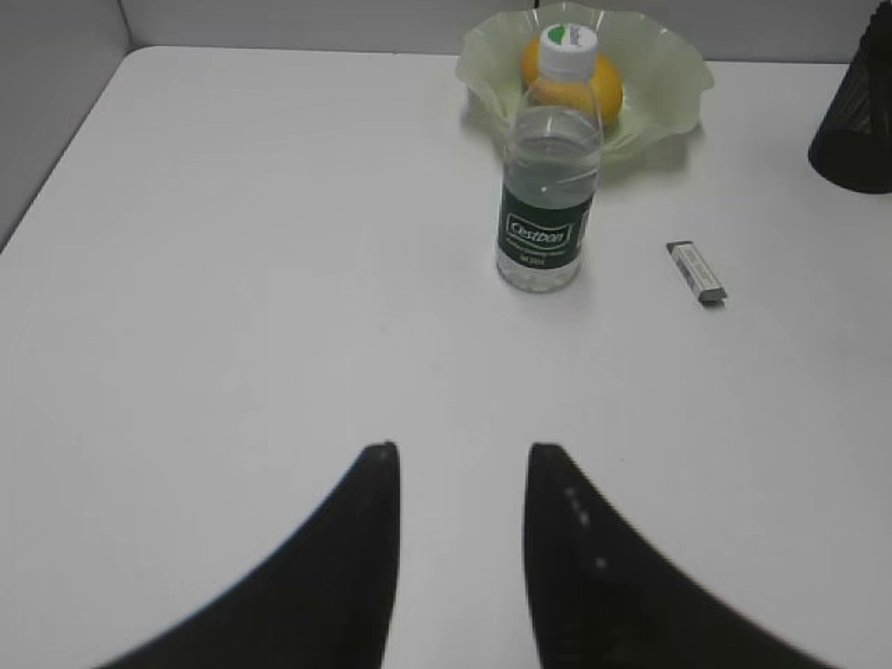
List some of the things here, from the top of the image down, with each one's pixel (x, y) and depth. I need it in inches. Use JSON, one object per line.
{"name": "pale green bowl", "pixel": [665, 78], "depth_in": 24.0}
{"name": "orange fruit", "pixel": [606, 82], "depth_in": 22.7}
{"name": "black mesh cup", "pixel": [852, 147], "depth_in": 21.5}
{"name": "clear water bottle", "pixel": [554, 148], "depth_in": 15.5}

